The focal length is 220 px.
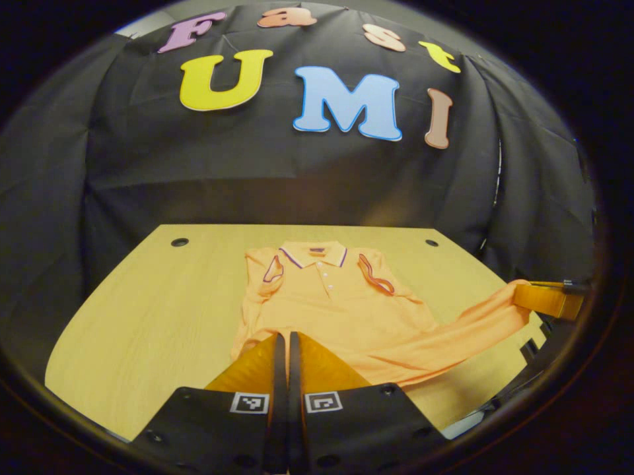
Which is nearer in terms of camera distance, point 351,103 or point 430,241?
point 351,103

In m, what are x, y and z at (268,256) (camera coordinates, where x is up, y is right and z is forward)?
(-0.054, -0.122, 0.521)

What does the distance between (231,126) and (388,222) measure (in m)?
0.72

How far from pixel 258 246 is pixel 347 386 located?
55.3 cm

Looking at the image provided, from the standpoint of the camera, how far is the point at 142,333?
0.23m

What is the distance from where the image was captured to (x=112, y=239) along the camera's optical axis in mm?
637

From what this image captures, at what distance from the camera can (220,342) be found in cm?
27.0

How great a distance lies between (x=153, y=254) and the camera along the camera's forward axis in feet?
1.52

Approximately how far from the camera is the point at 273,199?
715 mm

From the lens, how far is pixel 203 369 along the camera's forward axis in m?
0.21

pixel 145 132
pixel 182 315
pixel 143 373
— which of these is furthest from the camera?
pixel 145 132

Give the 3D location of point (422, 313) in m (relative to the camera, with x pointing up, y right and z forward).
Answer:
(-0.173, 0.225, 0.371)

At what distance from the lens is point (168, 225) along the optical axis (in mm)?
650

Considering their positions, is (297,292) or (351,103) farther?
(351,103)

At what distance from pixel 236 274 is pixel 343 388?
0.43 metres

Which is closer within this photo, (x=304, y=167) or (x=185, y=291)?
(x=185, y=291)

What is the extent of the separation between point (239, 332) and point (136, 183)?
75.7 cm

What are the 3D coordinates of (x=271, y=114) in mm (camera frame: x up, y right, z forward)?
(465, -131, 578)

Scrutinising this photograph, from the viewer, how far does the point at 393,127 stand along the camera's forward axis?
2.126 ft

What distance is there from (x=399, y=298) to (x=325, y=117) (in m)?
0.64

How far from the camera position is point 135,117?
44.4cm

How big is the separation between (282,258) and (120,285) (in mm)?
424

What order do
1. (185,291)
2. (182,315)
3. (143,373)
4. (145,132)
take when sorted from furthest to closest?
(145,132), (185,291), (182,315), (143,373)
